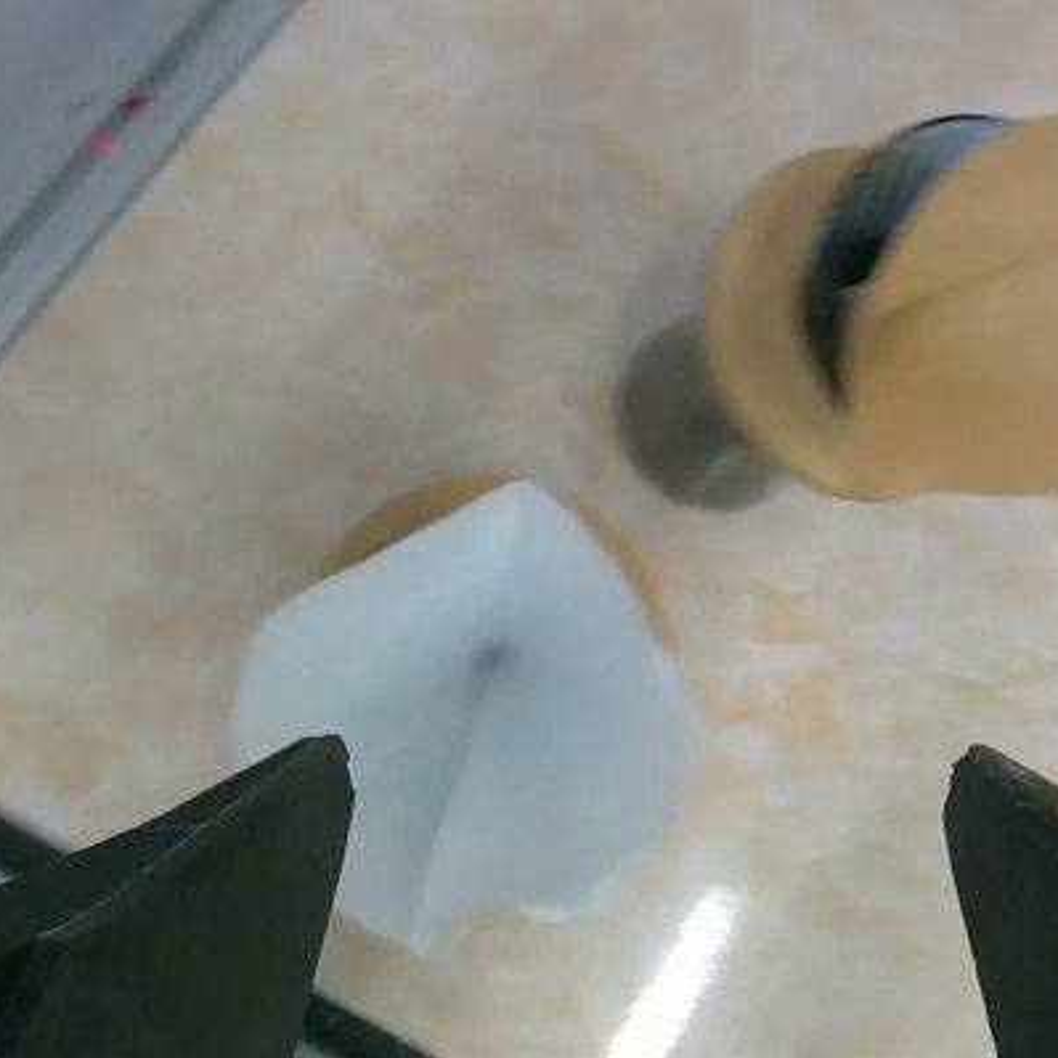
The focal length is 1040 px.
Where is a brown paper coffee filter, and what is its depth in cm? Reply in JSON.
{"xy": [1040, 316], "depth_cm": 29.6}
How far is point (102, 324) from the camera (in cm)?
40.7
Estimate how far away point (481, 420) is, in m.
0.449
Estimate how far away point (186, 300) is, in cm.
41.7
